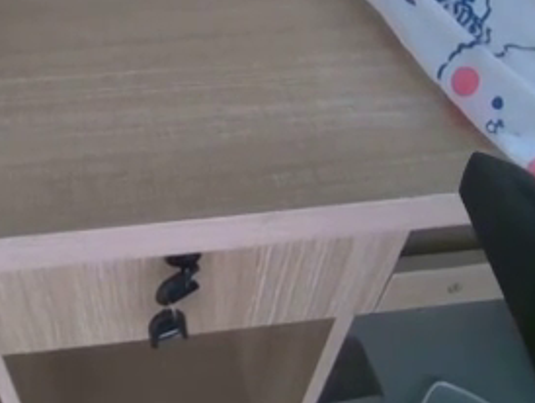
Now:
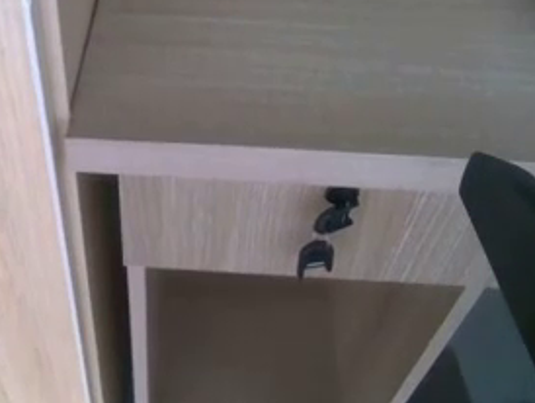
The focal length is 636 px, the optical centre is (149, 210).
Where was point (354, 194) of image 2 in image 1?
[194, 259]
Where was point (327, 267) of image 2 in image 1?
[182, 332]
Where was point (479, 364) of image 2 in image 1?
[383, 350]
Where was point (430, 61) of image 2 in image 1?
[257, 97]
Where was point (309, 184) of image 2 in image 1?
[143, 257]
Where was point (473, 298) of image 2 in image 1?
[346, 325]
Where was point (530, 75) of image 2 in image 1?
[359, 99]
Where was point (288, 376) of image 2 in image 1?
out of view
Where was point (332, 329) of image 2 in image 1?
[235, 346]
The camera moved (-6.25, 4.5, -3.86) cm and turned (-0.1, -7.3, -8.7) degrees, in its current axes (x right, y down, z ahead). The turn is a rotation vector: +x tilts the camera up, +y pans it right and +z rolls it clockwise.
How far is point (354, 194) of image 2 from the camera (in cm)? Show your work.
Same point in image 1: (194, 259)
Lens distortion: small
Without the rotation = (194, 259) rotated by (0.1, 7.3, 8.7) degrees = (268, 271)
Parallax in x = 268 − 354 = -86 px
Pixels from centre = 268 − 149 = 119 px
Depth = (focal length × move right − pixels from centre × move ahead) ÷ parallax = (636 × (-6.25) − 119 × (-3.86)) ÷ (-86) = (-3975 − (-459.34)) ÷ (-86) = -3515.66 ÷ (-86) = 40.9 cm
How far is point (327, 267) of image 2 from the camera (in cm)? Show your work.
Same point in image 1: (182, 332)
Lens distortion: small
Without the rotation = (182, 332) rotated by (0.1, 7.3, 8.7) degrees = (245, 342)
Parallax in x = 245 − 327 = -82 px
Pixels from centre = 245 − 149 = 96 px
Depth = (focal length × move right − pixels from centre × move ahead) ÷ parallax = (636 × (-6.25) − 96 × (-3.86)) ÷ (-82) = (-3975 − (-370.56)) ÷ (-82) = -3604.44 ÷ (-82) = 44.0 cm
